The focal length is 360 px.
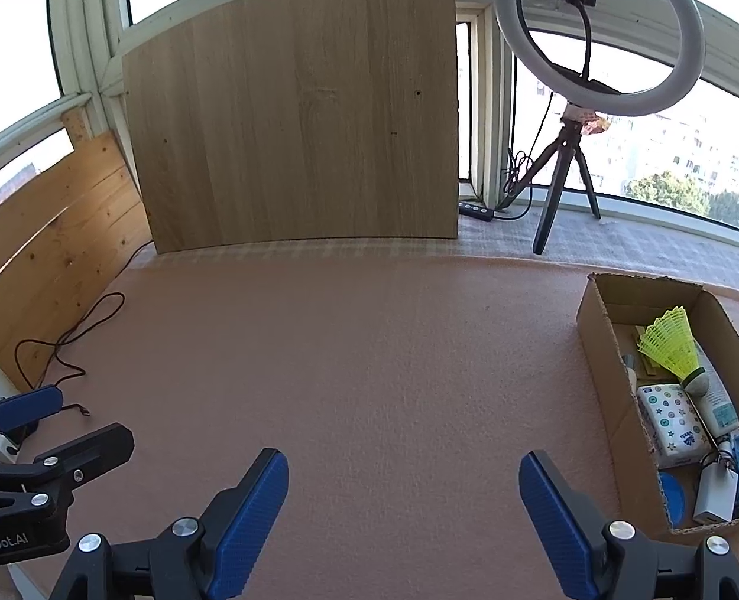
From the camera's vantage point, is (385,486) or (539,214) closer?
(385,486)

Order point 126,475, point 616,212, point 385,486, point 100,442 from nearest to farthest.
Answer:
1. point 100,442
2. point 385,486
3. point 126,475
4. point 616,212

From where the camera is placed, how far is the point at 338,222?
1.749ft

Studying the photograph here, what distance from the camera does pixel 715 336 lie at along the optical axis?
26.0 cm

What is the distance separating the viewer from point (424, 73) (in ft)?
1.311

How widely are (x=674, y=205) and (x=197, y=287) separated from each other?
86.4 centimetres

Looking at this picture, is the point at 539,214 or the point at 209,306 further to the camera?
the point at 539,214

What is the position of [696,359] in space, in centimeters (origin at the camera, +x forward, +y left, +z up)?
(22.5, -29.0, -4.0)

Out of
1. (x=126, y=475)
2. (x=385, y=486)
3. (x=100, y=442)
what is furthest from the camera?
(x=126, y=475)

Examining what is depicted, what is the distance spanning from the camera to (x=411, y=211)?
501 mm

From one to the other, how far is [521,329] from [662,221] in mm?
450

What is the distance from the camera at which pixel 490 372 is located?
0.319m

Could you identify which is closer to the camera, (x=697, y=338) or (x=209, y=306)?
(x=697, y=338)

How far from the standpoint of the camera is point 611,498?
20.4 centimetres

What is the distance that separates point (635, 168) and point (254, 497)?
72.9 centimetres

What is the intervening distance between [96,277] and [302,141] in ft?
1.508

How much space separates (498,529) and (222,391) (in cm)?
28.9

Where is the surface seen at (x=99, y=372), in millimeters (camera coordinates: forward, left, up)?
(402, 382, -83)

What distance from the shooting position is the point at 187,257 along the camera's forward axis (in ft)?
1.942

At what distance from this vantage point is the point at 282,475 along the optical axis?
0.327ft

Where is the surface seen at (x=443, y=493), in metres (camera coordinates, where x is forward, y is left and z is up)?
(0.239, -0.053, -0.143)

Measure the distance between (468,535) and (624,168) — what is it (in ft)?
2.122

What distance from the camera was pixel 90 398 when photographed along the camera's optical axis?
368mm
